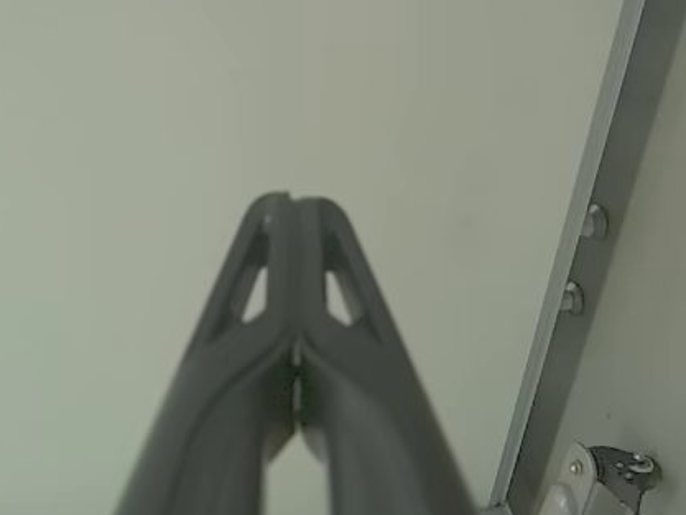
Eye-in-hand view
the surface at (x=523, y=487) z distance from camera: 100.4 cm
depth of the surface at (x=545, y=30): 66.4 cm
the surface at (x=362, y=132) camera depth: 68.4 cm
